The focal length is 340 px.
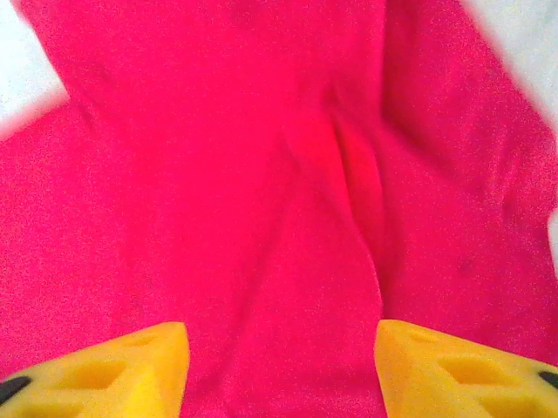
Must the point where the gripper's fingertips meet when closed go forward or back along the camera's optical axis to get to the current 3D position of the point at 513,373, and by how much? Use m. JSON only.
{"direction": "back", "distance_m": 0.030}

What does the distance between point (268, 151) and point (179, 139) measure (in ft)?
0.18

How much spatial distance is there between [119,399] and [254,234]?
15.4 centimetres

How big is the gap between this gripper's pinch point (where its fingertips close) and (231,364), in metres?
0.16

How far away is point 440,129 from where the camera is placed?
7.07 inches

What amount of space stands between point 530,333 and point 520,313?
1.4 cm

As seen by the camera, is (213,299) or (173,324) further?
(213,299)

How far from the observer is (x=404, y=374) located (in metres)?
0.07

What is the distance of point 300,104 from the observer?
191 millimetres

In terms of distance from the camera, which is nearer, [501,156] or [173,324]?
[173,324]

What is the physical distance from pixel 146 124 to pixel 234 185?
6.5 cm

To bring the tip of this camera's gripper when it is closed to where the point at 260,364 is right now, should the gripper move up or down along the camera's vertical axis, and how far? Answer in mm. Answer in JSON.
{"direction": "down", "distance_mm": 67}

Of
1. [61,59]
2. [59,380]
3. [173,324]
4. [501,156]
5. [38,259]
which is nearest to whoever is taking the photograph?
[59,380]

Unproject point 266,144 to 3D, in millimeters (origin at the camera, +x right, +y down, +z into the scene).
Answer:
(-5, -38, 199)

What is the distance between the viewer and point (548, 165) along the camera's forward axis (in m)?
0.17

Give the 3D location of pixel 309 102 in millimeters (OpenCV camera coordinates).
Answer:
(19, -60, 190)

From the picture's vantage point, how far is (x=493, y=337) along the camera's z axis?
0.20m

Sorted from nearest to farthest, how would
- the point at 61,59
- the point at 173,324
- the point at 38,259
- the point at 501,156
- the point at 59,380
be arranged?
the point at 59,380, the point at 173,324, the point at 501,156, the point at 61,59, the point at 38,259

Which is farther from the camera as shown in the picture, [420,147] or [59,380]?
[420,147]

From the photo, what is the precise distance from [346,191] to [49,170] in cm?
19.7

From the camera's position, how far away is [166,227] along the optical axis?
22.1 cm

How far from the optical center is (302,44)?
0.604ft

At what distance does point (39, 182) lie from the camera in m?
0.23

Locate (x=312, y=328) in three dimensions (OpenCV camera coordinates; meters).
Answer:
(0.024, 0.075, 0.216)

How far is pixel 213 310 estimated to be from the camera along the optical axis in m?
0.23

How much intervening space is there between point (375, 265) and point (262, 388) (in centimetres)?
11.4

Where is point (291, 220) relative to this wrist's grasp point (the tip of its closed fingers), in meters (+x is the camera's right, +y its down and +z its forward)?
(0.008, -0.029, 0.112)
